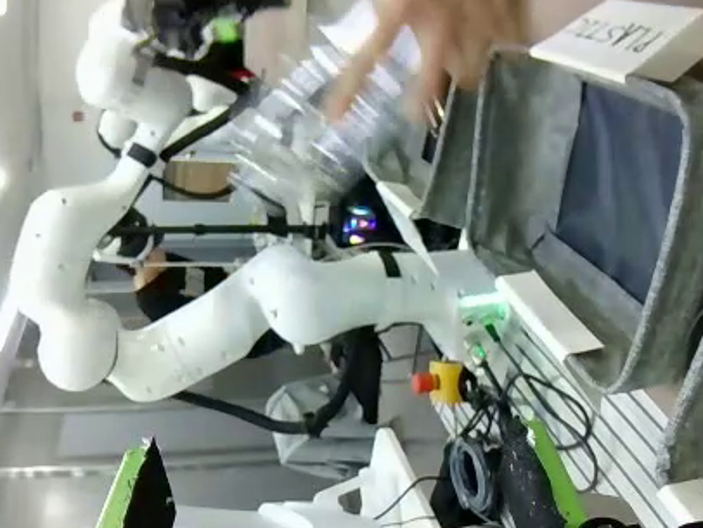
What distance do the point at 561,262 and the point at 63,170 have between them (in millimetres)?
6039

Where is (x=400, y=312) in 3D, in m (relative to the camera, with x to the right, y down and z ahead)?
(0.073, 0.070, 0.922)

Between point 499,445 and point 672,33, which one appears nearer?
point 672,33

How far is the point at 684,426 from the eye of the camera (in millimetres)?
331

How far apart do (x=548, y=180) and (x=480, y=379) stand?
1.622 feet

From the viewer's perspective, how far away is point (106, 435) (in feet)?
12.767

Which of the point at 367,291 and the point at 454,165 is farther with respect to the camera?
the point at 367,291

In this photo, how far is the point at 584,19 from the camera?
1.455ft

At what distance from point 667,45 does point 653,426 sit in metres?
0.443

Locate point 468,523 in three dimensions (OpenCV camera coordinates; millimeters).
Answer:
(214, 456, 1046)

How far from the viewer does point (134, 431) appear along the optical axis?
13.035ft

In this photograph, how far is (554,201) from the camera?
59.4 centimetres

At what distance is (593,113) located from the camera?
1.747ft

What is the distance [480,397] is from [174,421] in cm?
352.9

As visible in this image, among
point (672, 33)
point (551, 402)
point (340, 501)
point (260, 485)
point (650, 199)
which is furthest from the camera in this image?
point (260, 485)

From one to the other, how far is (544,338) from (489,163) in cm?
18.5

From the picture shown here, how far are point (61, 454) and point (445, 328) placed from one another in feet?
11.595

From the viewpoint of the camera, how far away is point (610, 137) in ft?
1.690

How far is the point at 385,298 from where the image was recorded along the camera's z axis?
0.902m

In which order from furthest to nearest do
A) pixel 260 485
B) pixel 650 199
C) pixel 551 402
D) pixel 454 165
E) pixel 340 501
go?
pixel 260 485, pixel 340 501, pixel 551 402, pixel 454 165, pixel 650 199

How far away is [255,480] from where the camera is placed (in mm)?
3757

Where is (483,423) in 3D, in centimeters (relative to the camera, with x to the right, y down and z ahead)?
(22.2, 26.0, 100.8)
